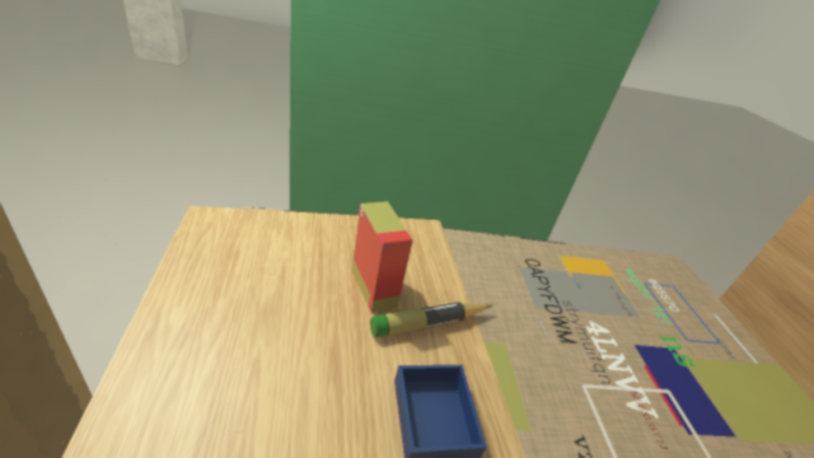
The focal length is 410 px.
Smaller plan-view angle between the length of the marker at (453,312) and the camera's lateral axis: 21°
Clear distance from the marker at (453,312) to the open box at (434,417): 4.1 cm
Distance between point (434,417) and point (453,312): 10.3 cm
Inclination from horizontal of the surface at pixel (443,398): 0°
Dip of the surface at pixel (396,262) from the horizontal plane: 90°
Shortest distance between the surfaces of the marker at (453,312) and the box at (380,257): 1.5 cm
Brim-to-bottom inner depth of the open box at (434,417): 1.8 cm
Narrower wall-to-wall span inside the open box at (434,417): 4.9 cm
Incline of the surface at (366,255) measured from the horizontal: 90°
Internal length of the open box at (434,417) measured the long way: 6.2 cm
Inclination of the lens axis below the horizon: 35°
